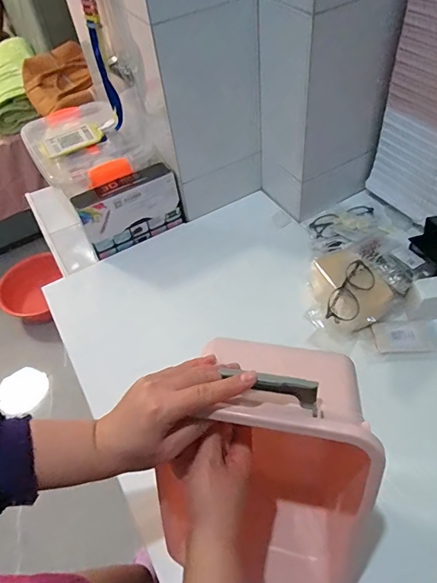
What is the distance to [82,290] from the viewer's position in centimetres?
88.7

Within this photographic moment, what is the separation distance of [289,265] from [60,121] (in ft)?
2.25

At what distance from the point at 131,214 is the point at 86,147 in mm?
199

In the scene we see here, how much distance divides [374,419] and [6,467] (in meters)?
0.52

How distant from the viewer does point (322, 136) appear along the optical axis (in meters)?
0.81

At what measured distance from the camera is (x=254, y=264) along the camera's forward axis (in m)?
0.89

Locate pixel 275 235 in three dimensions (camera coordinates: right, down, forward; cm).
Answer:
(12.4, -12.2, 90.9)

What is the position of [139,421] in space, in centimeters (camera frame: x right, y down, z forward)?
(-6.6, 10.9, 35.2)

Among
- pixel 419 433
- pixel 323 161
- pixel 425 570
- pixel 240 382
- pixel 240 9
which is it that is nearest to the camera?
pixel 240 382

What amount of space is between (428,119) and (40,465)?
2.594 ft

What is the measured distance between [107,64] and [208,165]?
283mm

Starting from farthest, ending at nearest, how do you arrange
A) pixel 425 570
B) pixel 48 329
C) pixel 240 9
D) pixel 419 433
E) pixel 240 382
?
pixel 48 329
pixel 240 9
pixel 419 433
pixel 425 570
pixel 240 382

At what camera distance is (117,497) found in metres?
1.36

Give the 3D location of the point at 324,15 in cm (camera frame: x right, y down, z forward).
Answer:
(16.0, -41.6, 63.3)

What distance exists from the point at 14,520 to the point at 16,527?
0.02 meters

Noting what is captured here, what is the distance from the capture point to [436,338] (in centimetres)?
70.2

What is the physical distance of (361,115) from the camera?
0.82 metres

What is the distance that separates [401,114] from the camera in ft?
2.56

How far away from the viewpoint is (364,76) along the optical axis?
75.7cm

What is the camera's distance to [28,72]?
142.3cm

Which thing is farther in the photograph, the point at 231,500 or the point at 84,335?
the point at 84,335

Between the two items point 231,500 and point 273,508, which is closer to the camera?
point 231,500

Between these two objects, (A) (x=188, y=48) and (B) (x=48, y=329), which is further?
(B) (x=48, y=329)
